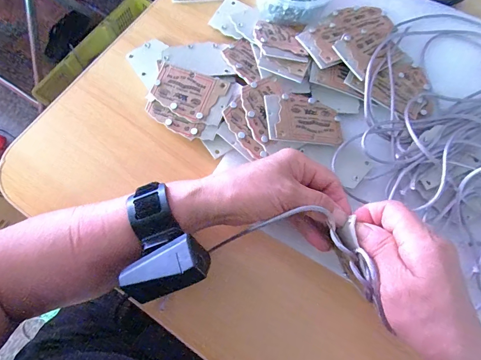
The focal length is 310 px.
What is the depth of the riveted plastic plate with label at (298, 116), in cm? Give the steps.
Opposite edges: (266, 115), (339, 122)
Real size: about 7.6 cm
Size in pixels = sqrt((339 - 266)^2 + (122 - 115)^2) = 73 px
Distance = focal length * real size / size in pixels = 310 * 7.6 / 73 = 32.3 cm
